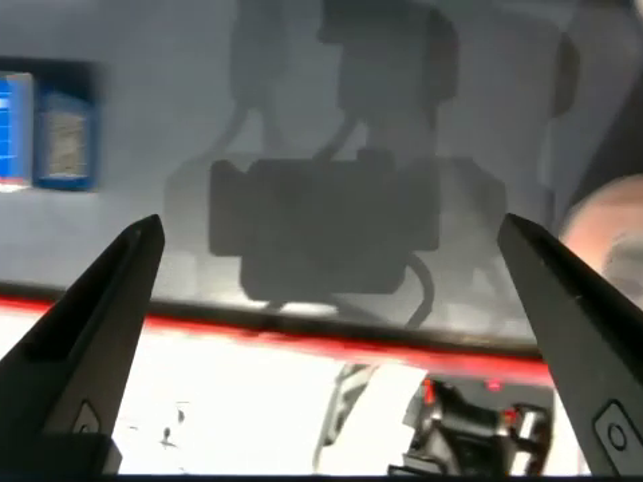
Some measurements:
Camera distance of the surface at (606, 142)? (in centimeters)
It's 18 centimeters away.
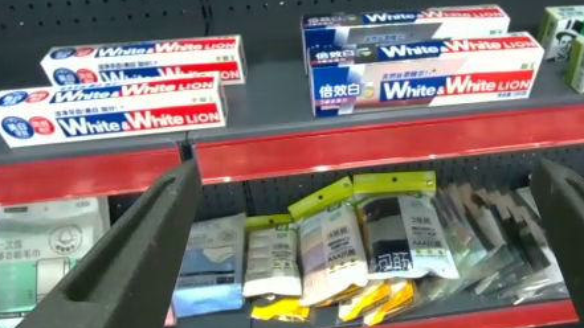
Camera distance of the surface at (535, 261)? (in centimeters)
It's 71 centimeters away.
